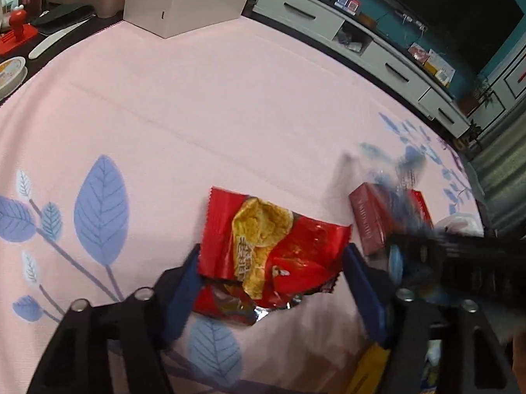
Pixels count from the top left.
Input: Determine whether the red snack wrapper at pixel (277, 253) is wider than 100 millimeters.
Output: no
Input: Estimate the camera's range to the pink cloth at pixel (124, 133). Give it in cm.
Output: It's roughly 14.5 centimeters from the lens.
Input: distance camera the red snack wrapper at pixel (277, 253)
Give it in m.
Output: Looks like 0.112 meters.
